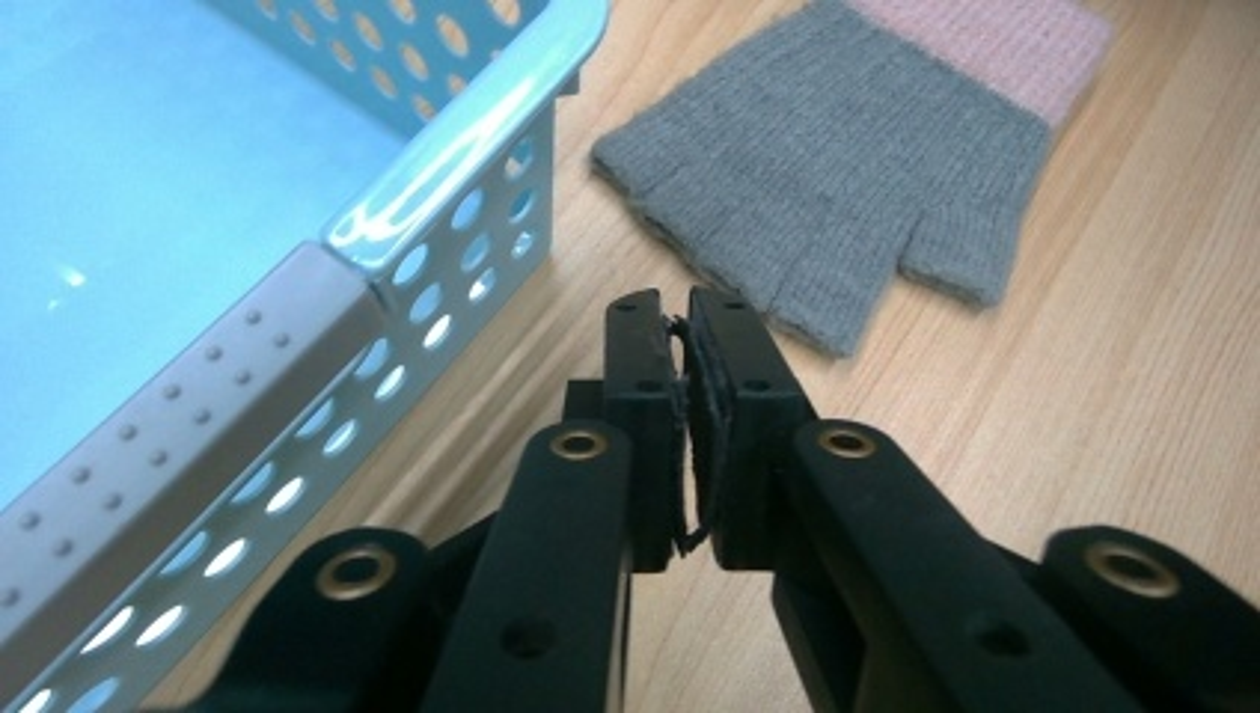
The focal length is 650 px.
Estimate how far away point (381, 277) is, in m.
0.083
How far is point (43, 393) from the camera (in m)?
0.152
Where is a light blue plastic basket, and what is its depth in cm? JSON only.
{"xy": [233, 328], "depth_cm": 7.6}
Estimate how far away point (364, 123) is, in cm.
18.7
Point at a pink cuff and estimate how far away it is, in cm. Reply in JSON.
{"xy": [1026, 46], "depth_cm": 19.9}
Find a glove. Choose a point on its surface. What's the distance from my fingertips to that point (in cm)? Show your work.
Where the fingertips would meet: pixel (687, 368), depth ≈ 11.2 cm
Glove: pixel (833, 164), depth ≈ 18.5 cm
Ahead = object depth - fingertip depth = 18.5 - 11.2 = 7.3 cm
Right of the fingertips ≈ 4.8 cm
Down from the fingertips ≈ -5.7 cm
Distance = √(ahead² + right² + down²) = √(7.3² + 4.8² + (-5.7)²) = 10.4 cm
